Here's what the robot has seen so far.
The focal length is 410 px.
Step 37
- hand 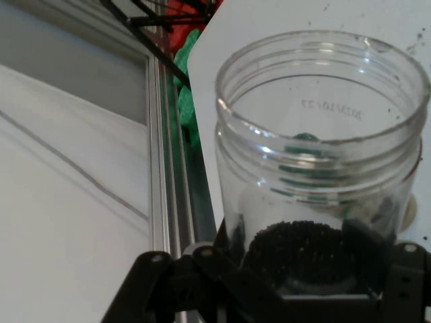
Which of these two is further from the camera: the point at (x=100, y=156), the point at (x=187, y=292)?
The point at (x=100, y=156).

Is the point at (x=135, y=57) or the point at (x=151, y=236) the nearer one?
The point at (x=151, y=236).

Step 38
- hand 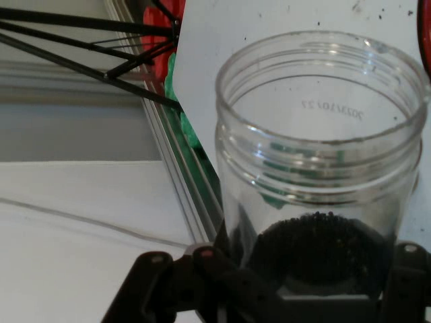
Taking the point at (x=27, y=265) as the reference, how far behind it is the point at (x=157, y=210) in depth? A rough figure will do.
Roughly 149 millimeters.

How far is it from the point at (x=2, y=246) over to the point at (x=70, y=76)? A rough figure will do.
Roughly 498 millimeters.

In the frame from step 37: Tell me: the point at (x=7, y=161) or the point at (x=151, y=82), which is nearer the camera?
The point at (x=7, y=161).

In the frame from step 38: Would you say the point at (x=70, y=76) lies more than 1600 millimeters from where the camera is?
No.

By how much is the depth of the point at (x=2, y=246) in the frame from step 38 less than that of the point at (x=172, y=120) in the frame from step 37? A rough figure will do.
187 millimeters.

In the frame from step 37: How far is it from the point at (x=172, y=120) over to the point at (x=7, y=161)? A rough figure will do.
Roughly 323 millimeters.

